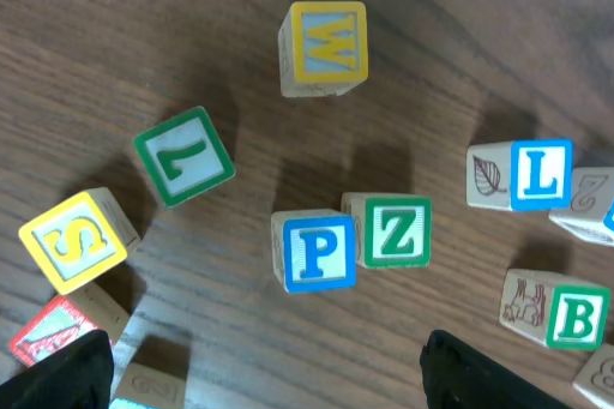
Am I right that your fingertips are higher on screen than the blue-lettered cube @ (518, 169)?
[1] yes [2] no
2
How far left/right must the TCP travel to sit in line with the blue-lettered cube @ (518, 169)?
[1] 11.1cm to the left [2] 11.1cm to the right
2
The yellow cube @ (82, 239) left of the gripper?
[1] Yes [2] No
1
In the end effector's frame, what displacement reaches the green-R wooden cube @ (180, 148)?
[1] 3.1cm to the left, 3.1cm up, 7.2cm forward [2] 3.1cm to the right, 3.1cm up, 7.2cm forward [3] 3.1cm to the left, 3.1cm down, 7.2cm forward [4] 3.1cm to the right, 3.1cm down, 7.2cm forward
1
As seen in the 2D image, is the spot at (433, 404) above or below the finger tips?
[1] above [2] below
2
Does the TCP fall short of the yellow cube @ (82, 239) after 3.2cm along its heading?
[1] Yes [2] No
1
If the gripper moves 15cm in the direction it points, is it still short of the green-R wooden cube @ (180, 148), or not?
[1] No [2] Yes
1
